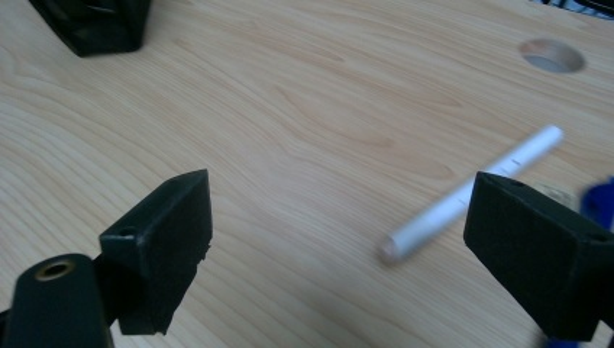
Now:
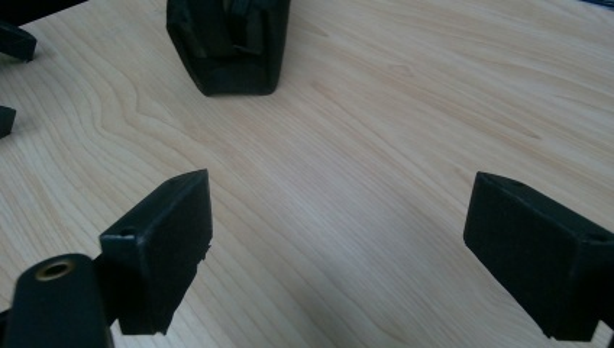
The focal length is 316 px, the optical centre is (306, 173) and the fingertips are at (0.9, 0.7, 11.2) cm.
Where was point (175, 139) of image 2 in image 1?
[51, 91]
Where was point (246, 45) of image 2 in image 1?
[102, 6]
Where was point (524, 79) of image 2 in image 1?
[343, 22]
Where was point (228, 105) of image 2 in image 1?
[100, 62]
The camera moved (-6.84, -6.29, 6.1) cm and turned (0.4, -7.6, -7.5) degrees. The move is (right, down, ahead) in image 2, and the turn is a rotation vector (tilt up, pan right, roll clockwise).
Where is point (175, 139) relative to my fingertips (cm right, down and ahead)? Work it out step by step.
In image 1: (51, 91)
Lens distortion: small
Corrected for the turn = (51, 91) rotated by (-0.4, 7.6, 7.5) degrees = (125, 73)
Parallax in y = 73 - 139 = -66 px
Pixels from centre = 73 - 173 = -100 px
Depth = (focal length × move down - pixels from centre × move ahead) / parallax = (316 × (-6.29) - (-100) × 6.1) / (-66) = (-1987.64 - (-610)) / (-66) = -1377.64 / (-66) = 20.9 cm
Right of the camera = (x - centre x) × depth / focal length = (175 - 306) × 20.9 / 316 = -8.7 cm
Down from the camera = (y - centre y) × depth / focal length = (139 - 173) × 20.9 / 316 = -2.2 cm
From the fingertips = (right, down, depth) - fingertips = (-8.7, -2.2, 20.9) - (0.9, 0.7, 11.2) = (-9.6, -2.9, 9.7) cm
Is that point where the fingertips would close? no
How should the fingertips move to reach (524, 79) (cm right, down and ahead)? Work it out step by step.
In image 1: (343, 22)
Lens distortion: small
Corrected for the turn = (343, 22) rotated by (-0.4, 7.6, 7.5) degrees = (406, 29)
Parallax in x = 406 - 524 = -118 px
Pixels from centre = 406 - 306 = 100 px
Depth = (focal length × move right - pixels from centre × move ahead) / parallax = (316 × (-6.84) - 100 × 6.1) / (-118) = (-2161.44 - 610) / (-118) = -2771.44 / (-118) = 23.5 cm
Right of the camera ≈ 16.4 cm
Down from the camera ≈ -7.1 cm
From the fingertips = (right, down, depth) - fingertips = (16.4, -7.1, 23.5) - (0.9, 0.7, 11.2) = (15.5, -7.8, 12.3) cm
Is that point where the fingertips would close? no
